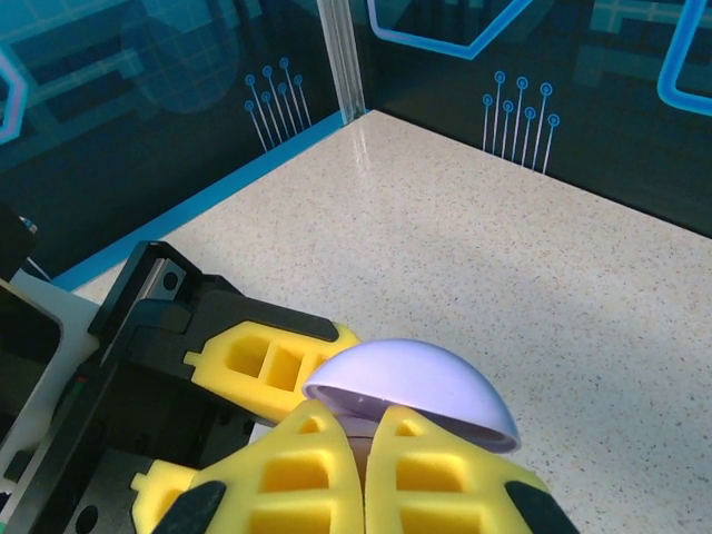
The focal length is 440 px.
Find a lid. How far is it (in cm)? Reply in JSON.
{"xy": [376, 375], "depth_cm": 8.7}
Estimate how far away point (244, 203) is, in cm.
73.1
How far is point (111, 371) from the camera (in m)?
0.114
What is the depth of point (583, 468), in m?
0.378
